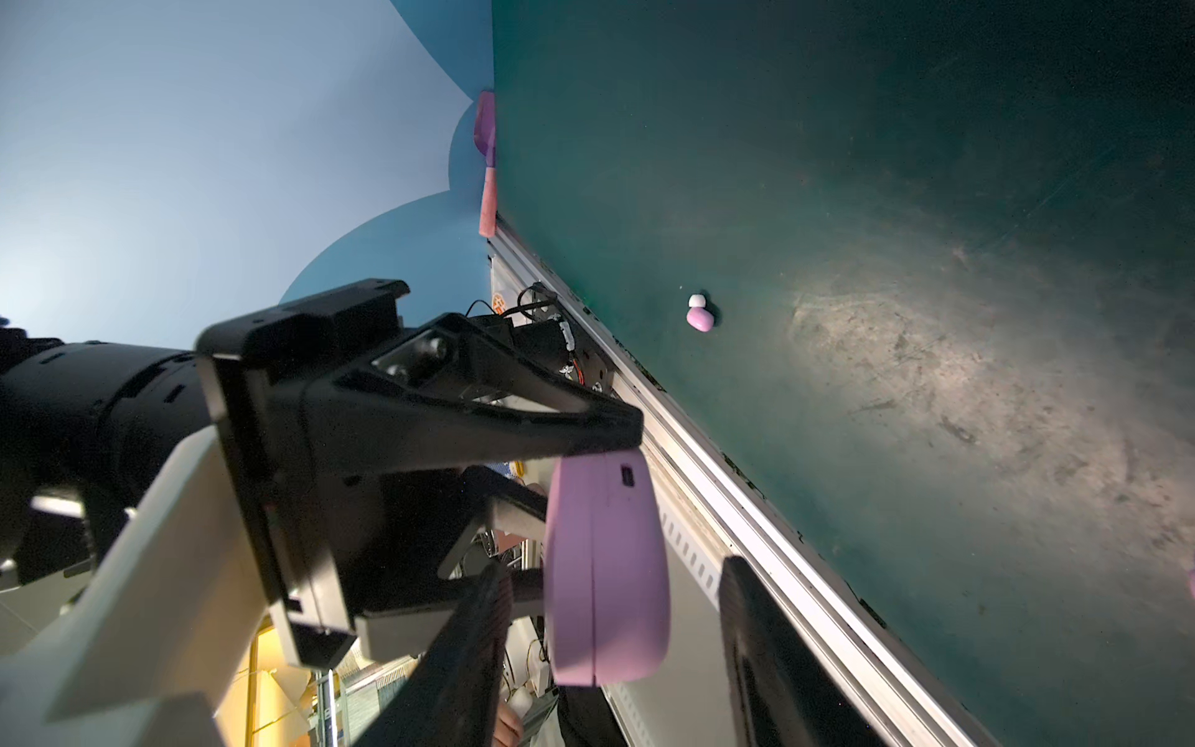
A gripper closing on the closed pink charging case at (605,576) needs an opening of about 0.03 m.
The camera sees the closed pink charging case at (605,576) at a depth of 0.09 m.
